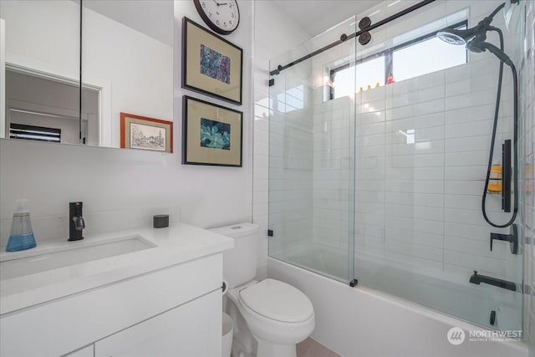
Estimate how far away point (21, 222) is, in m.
0.807
